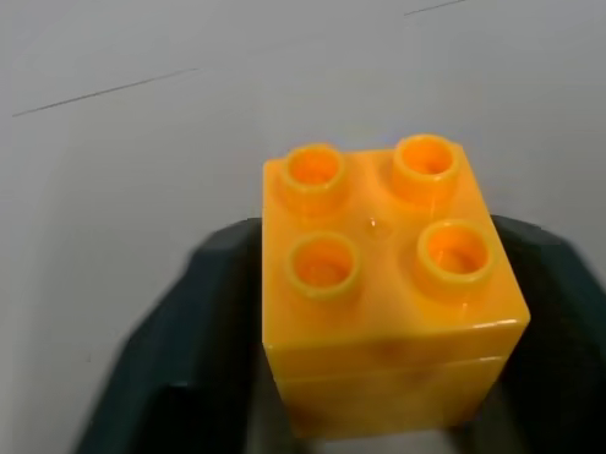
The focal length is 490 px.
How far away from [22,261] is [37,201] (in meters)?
0.020

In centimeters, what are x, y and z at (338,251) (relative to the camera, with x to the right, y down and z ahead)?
(0.5, 0.3, 6.8)

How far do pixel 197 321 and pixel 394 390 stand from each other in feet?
0.102

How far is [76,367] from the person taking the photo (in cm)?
9.6

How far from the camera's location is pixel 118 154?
138 mm

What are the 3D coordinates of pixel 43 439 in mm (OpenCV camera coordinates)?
(-46, 38, 88)

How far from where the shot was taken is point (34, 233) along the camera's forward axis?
121 mm

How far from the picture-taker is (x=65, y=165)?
5.39 inches

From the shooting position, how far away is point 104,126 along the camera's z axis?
14.7 centimetres

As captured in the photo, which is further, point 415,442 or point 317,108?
point 317,108

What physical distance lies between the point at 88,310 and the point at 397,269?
69mm

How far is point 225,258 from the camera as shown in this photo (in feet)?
0.260

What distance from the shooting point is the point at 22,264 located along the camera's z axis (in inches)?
4.50

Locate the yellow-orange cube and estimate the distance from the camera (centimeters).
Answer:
(380, 280), 6.8 centimeters

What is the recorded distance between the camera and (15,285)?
111 mm

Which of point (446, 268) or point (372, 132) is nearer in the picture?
point (446, 268)
